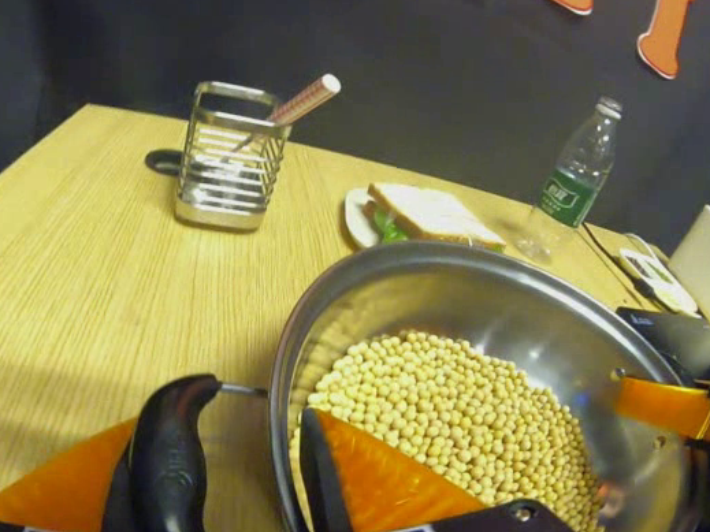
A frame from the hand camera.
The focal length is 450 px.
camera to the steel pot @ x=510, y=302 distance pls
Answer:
276 mm from the camera.
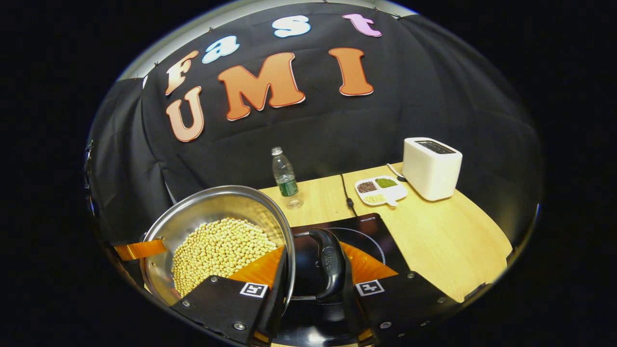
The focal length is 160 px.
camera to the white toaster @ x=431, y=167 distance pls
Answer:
299 mm from the camera.
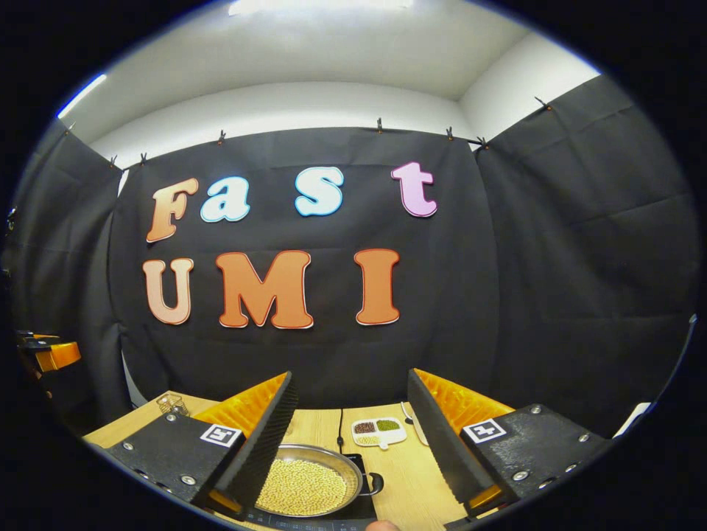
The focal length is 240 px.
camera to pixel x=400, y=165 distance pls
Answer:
904 mm from the camera.
